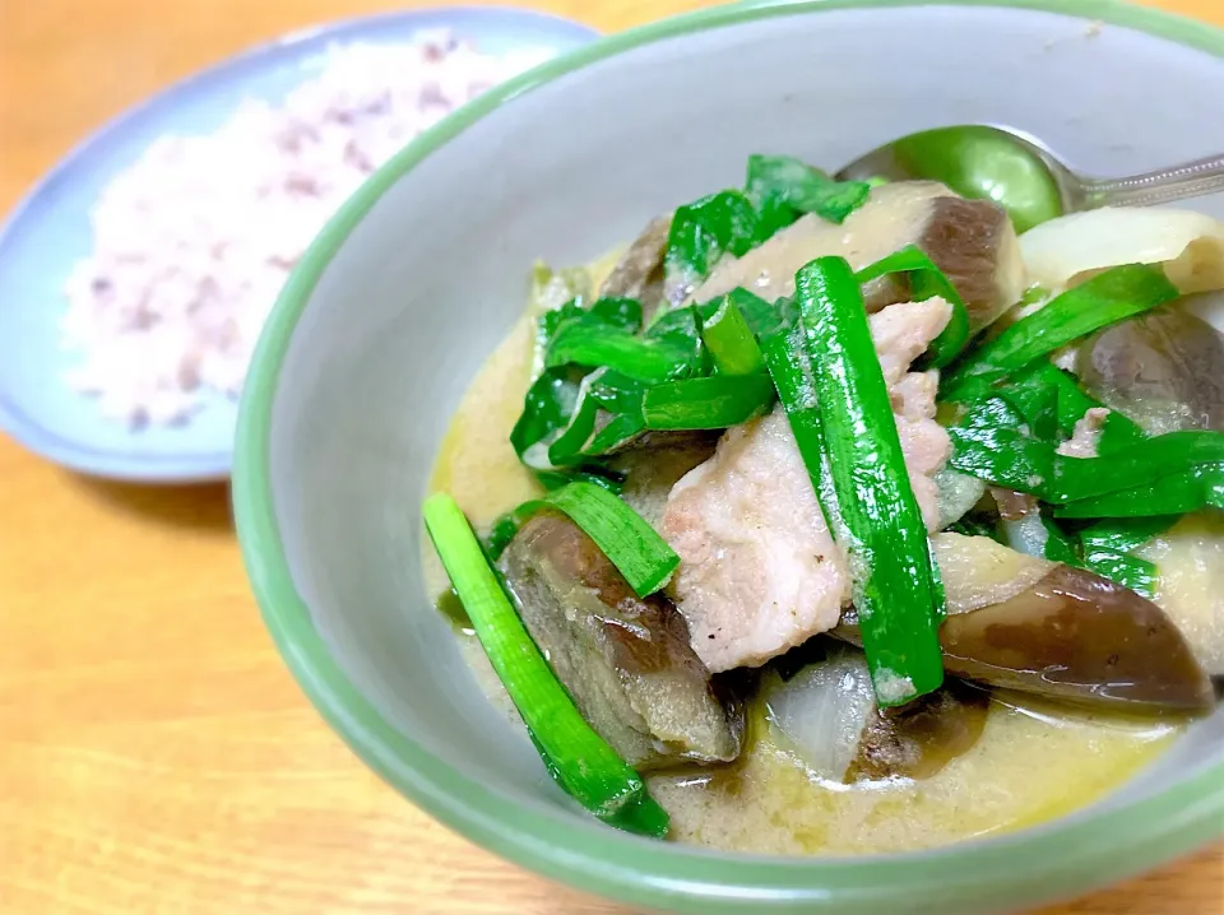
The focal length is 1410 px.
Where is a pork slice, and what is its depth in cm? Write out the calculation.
Location: (780, 516)
Edge pixels: (691, 639), (949, 307)
Size in the image = sqrt((949 - 691)^2 + (639 - 307)^2) = 420 px
Actual size: about 4.7 cm
Depth = focal length * actual size / size in the image = 1410 * 4.7 / 420 = 15.8 cm
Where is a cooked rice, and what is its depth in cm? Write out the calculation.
Location: (242, 219)
Edge pixels: (70, 384), (445, 32)
Size in the image = sqrt((445 - 70)^2 + (384 - 32)^2) = 514 px
Actual size: about 10.8 cm
Depth = focal length * actual size / size in the image = 1410 * 10.8 / 514 = 29.6 cm
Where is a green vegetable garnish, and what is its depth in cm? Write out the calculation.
Location: (865, 479)
Edge pixels: (811, 265), (914, 697)
Size in the image = sqrt((914 - 811)^2 + (697 - 265)^2) = 444 px
Actual size: about 4.7 cm
Depth = focal length * actual size / size in the image = 1410 * 4.7 / 444 = 14.9 cm
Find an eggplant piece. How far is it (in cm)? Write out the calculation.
Location: (1061, 636)
Edge pixels: (844, 616), (1209, 684)
Size in the image = sqrt((1209 - 844)^2 + (684 - 616)^2) = 371 px
Actual size: about 3.9 cm
Depth = focal length * actual size / size in the image = 1410 * 3.9 / 371 = 14.8 cm
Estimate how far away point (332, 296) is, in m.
0.177
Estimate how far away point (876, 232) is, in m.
0.179
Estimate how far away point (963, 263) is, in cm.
17.1
